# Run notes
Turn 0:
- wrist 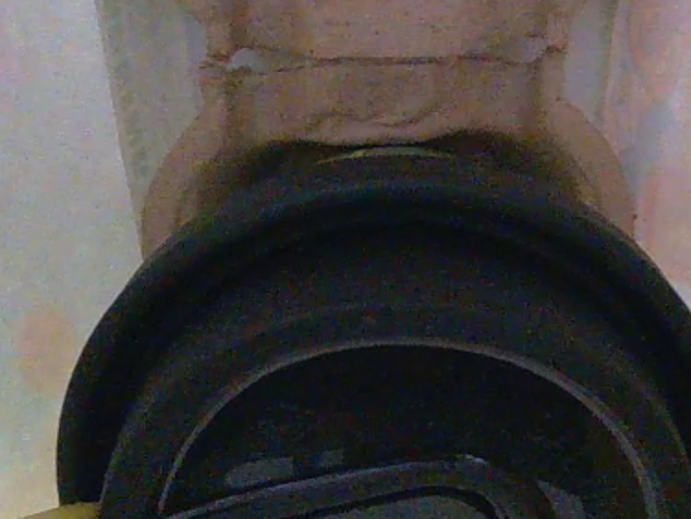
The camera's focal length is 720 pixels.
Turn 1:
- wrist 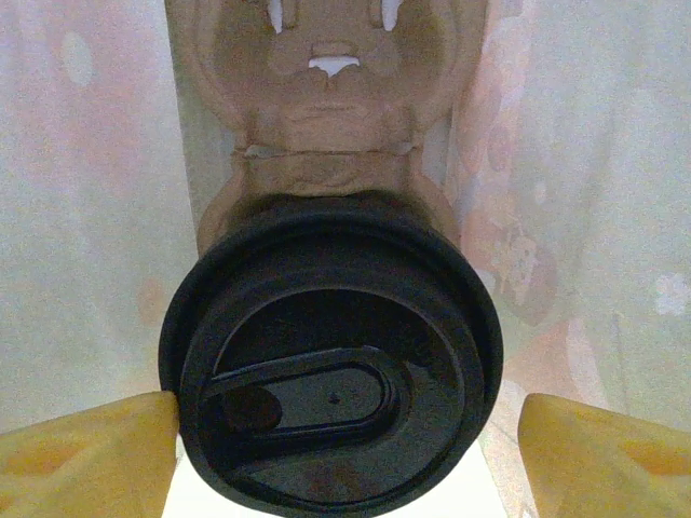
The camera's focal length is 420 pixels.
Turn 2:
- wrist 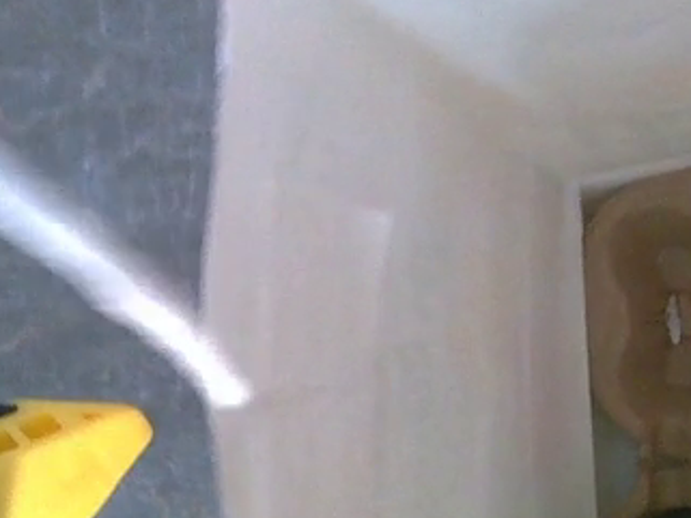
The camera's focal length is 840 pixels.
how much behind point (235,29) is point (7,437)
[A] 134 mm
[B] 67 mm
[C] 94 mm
C
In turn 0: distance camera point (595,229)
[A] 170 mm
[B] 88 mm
B
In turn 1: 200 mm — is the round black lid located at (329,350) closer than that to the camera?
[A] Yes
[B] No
A
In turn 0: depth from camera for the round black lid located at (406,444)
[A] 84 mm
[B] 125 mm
A
